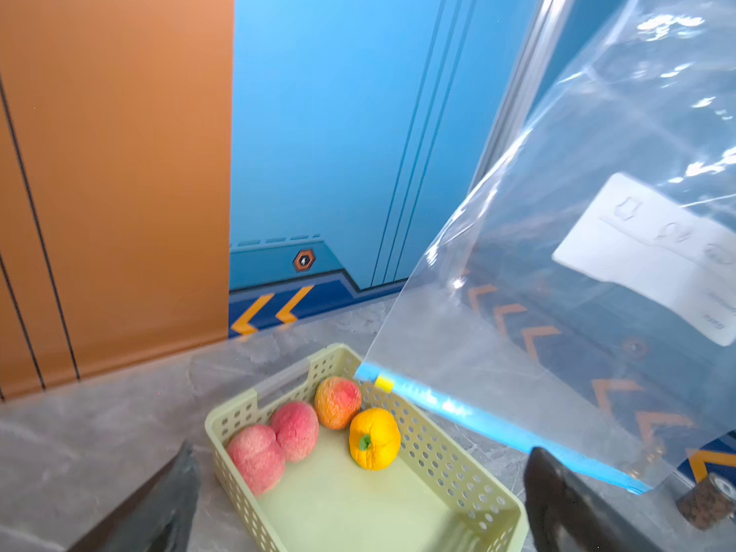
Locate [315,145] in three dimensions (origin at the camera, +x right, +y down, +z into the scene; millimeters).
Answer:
(-81, -187, 512)

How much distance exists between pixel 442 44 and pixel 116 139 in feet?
1.647

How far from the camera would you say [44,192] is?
343 millimetres

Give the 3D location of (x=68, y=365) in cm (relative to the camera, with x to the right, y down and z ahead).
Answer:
(-40.1, 11.2, 44.3)

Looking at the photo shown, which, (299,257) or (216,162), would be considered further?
(299,257)

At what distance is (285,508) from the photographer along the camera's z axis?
371mm

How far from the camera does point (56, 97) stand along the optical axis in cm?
31.5

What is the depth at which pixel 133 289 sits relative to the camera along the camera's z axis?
447mm

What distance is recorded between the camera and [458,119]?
68.1cm

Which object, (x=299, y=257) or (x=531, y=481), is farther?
(x=299, y=257)

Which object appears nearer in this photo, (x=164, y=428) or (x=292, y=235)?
(x=164, y=428)

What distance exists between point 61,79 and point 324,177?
0.324 metres

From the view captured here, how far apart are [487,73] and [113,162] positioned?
25.59 inches

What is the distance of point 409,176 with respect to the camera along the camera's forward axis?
26.67 inches

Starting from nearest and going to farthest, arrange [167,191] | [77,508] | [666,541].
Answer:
[77,508]
[167,191]
[666,541]

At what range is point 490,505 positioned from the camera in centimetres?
37.7

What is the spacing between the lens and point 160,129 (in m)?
0.378

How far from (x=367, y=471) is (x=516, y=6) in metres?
0.782

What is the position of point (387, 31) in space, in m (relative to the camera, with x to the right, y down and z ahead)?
(0.029, -0.338, 0.493)

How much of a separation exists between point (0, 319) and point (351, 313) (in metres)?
0.502

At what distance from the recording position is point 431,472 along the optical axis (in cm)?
42.7

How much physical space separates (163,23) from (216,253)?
0.864 ft

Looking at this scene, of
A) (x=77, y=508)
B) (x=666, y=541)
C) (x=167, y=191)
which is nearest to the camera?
(x=77, y=508)
